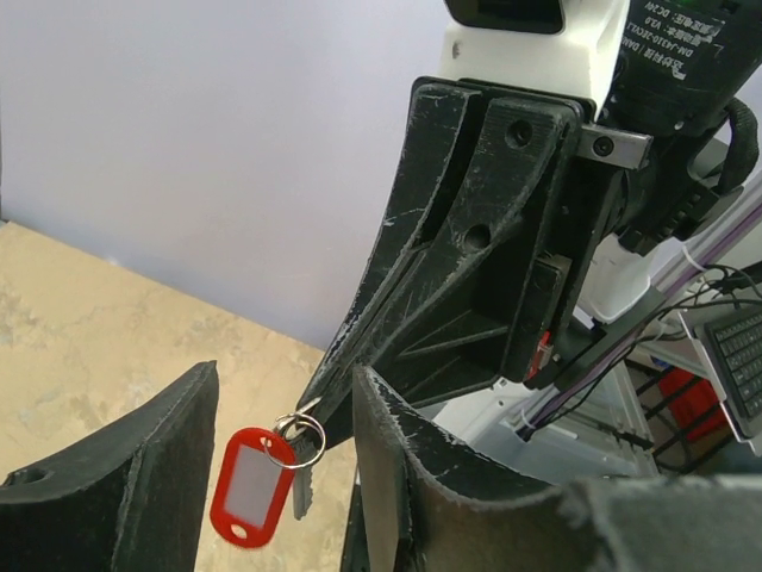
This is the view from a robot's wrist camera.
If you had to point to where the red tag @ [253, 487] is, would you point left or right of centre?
left
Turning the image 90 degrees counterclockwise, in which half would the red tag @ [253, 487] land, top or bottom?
bottom
